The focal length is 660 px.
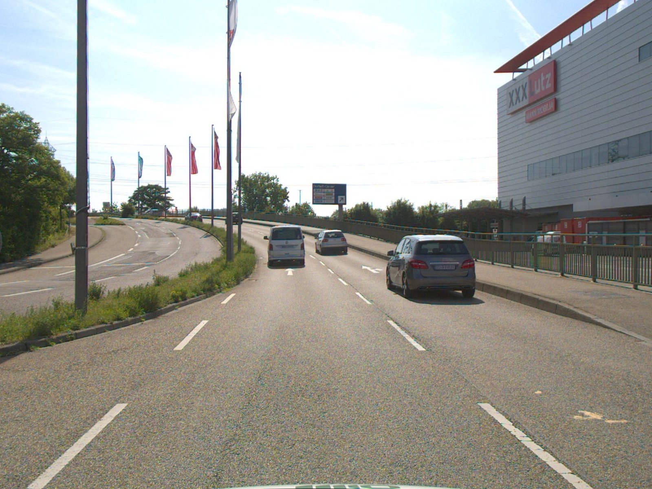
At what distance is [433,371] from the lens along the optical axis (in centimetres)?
736

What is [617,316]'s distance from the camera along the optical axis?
11425 mm

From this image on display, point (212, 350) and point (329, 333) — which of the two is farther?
point (329, 333)

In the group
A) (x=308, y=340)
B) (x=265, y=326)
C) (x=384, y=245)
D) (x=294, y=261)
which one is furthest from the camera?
(x=384, y=245)

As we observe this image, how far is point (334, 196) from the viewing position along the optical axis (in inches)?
2604

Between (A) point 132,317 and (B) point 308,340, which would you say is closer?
(B) point 308,340

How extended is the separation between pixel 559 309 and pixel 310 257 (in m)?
23.1

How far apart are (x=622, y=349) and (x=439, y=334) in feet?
8.16

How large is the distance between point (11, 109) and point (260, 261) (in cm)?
2094

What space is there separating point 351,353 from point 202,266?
15.2 meters

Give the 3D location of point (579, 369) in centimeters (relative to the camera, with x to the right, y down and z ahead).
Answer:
(286, 134, 749)

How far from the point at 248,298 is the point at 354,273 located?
9.10m

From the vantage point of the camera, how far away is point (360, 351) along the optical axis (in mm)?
8627

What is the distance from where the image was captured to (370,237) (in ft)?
160

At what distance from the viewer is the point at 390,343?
920cm

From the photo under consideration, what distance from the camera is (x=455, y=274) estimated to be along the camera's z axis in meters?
15.5

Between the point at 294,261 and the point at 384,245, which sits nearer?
the point at 294,261

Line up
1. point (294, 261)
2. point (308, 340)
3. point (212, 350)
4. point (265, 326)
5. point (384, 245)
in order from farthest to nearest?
point (384, 245) > point (294, 261) > point (265, 326) > point (308, 340) > point (212, 350)

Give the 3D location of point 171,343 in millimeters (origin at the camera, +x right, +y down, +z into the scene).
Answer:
(-2101, 1283, 8900)

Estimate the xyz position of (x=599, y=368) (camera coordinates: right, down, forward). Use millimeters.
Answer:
(3130, 1355, 7613)

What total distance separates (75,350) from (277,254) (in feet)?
78.5

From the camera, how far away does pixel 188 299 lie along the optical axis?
14.3 metres

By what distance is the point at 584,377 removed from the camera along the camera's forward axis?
714 cm
